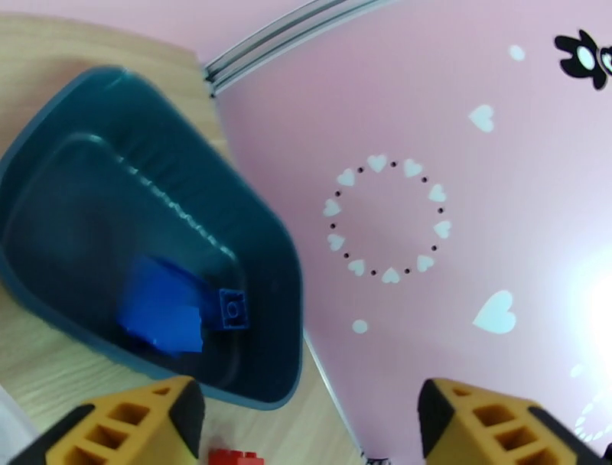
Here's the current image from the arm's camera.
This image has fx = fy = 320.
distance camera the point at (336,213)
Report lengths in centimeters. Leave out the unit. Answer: 43.1
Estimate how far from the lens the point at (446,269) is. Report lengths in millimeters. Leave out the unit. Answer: 399
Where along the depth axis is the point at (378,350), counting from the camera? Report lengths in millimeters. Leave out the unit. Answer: 455
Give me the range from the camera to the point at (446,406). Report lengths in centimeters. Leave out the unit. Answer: 7.4
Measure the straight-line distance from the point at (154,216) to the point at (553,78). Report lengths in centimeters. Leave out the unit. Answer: 49.2
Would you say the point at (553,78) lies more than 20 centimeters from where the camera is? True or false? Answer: true
